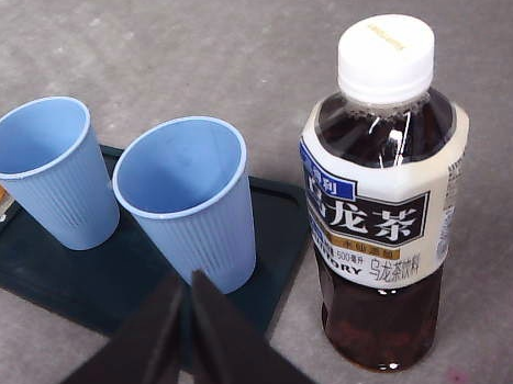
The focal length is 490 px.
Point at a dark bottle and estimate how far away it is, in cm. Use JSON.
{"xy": [380, 192], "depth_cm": 18.7}
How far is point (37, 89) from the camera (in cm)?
59.5
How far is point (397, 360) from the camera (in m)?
0.282
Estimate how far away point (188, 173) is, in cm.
34.8
